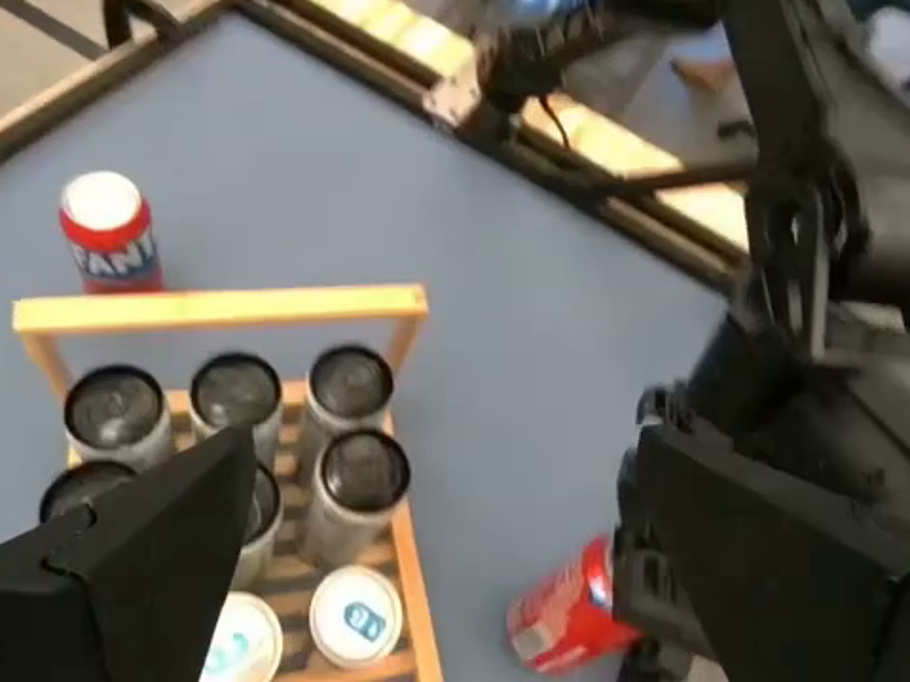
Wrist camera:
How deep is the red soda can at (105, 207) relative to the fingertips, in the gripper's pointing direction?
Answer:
~14.1 inches
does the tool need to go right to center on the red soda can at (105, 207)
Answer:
no
